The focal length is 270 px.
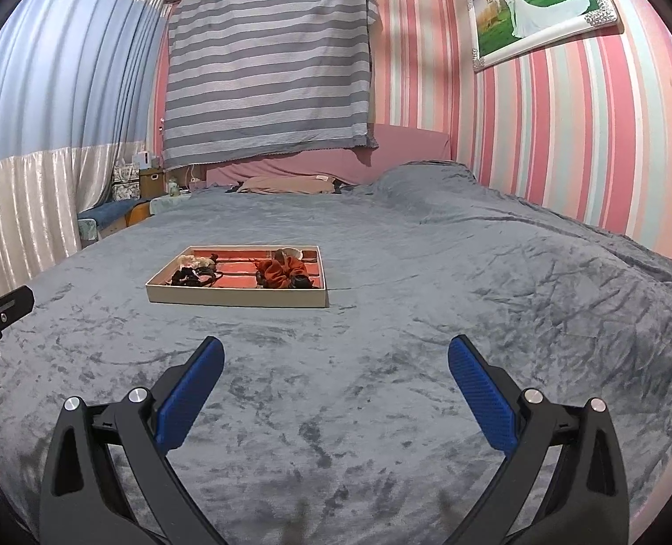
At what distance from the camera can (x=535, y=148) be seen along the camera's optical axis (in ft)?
3.344

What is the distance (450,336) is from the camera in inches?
14.98

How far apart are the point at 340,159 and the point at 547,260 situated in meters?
1.777

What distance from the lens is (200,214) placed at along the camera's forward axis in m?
1.092

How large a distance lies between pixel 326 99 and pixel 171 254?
5.632 feet

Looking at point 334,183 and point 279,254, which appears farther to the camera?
point 334,183

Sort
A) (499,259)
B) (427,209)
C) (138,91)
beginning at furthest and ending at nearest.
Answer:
(138,91)
(427,209)
(499,259)

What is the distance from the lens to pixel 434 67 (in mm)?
1760

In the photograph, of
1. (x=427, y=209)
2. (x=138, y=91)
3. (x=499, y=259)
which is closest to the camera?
(x=499, y=259)

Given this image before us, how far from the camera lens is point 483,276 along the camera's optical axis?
0.504 m

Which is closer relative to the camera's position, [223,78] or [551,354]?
[551,354]

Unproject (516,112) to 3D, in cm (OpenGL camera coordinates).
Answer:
(103.2, 89.9, -110.4)

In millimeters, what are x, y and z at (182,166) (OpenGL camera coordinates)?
(-1283, 880, -1906)

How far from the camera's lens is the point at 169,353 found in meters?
0.306

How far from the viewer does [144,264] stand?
1.889 ft

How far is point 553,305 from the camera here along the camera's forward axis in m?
0.365

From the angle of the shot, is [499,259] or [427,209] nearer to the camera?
[499,259]

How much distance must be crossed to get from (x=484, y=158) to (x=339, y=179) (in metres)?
1.088

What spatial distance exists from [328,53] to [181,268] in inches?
78.33

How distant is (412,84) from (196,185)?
6.593ft

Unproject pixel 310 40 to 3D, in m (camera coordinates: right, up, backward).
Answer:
(-0.194, 1.781, -1.534)

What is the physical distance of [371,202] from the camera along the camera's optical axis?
150.4cm

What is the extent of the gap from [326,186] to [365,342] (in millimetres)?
1636
